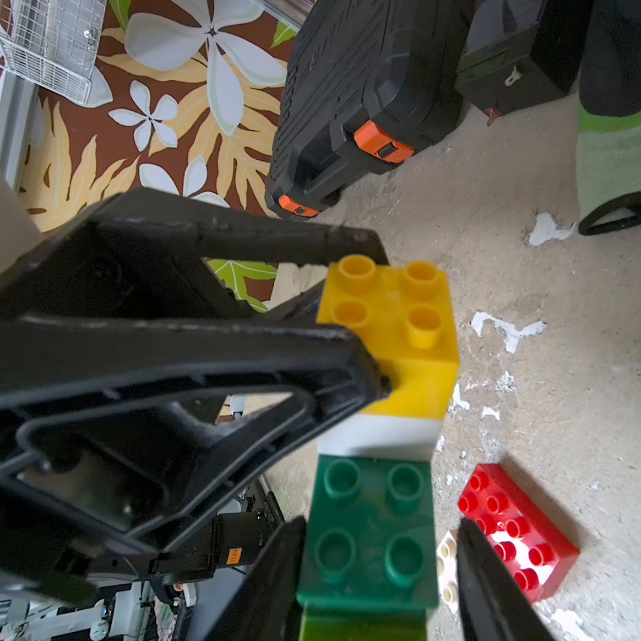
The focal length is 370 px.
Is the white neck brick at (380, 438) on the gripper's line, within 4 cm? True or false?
true
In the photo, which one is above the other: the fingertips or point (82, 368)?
point (82, 368)
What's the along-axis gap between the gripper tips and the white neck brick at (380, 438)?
roughly 0.010 m
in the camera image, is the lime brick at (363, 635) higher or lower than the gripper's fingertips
lower
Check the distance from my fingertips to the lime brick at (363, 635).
roughly 0.019 m
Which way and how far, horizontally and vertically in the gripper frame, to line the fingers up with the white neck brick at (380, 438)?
0.001 m right; 0.023 m up
